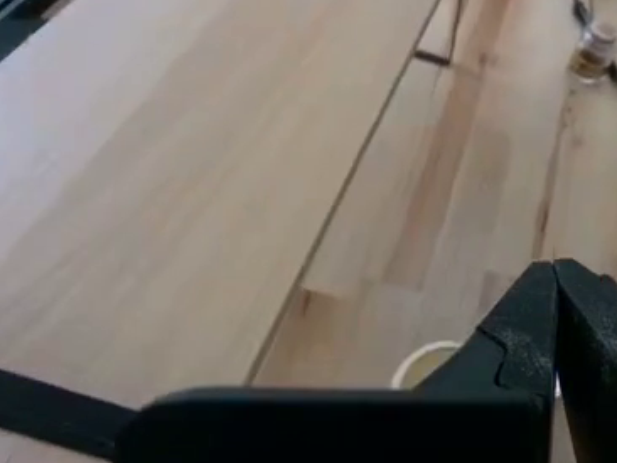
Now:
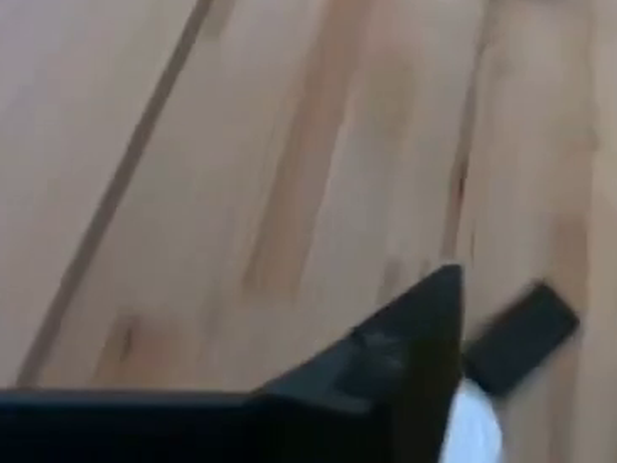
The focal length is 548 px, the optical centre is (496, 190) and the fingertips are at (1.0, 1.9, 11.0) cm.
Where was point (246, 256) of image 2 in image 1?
[387, 259]
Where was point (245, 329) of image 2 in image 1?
[384, 307]
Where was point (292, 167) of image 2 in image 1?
[421, 202]
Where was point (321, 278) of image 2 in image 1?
[438, 279]
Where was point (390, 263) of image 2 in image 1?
[489, 274]
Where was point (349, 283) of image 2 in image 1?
[459, 285]
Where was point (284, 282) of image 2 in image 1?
[412, 280]
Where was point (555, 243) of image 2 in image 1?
out of view
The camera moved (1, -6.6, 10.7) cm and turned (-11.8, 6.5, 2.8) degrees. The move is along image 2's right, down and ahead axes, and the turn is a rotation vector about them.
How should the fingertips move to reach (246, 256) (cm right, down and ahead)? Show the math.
In image 1: (387, 259)
Lens distortion: small
Corrected for the turn = (387, 259) rotated by (11.8, -6.5, -2.8) degrees = (322, 153)
Shift in y = 153 - 256 = -103 px
Pixels from centre = 153 - 190 = -37 px
Depth = (focal length * move down - pixels from centre * move ahead) / shift = (548 * (-6.6) - (-37) * 10.7) / (-103) = (-3616.8 - (-395.9)) / (-103) = -3220.9 / (-103) = 31.3 cm
Right of the camera = (x - centre x) * depth / focal length = (246 - 496) * 31.3 / 548 = -14.3 cm
Down from the camera = (y - centre y) * depth / focal length = (256 - 190) * 31.3 / 548 = 3.8 cm
From the fingertips = (right, down, depth) - fingertips = (-14.3, 3.8, 31.3) - (1.0, 1.9, 11.0) = (-15.3, 1.9, 20.3) cm
Is that point where the fingertips would close? no
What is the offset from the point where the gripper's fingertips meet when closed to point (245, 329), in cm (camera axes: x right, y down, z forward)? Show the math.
In image 1: (384, 307)
Lens distortion: small
Corrected for the turn = (384, 307) rotated by (11.8, -6.5, -2.8) degrees = (324, 201)
Shift in y = 201 - 329 = -128 px
Pixels from centre = 201 - 190 = 11 px
Depth = (focal length * move down - pixels from centre * move ahead) / shift = (548 * (-6.6) - 11 * 10.7) / (-128) = (-3616.8 - 117.7) / (-128) = -3734.5 / (-128) = 29.2 cm
Right of the camera ~ -13.5 cm
Down from the camera ~ 7.5 cm
From the fingertips = (right, down, depth) - fingertips = (-13.5, 7.5, 29.2) - (1.0, 1.9, 11.0) = (-14.5, 5.6, 18.2) cm
Is that point where the fingertips would close? no
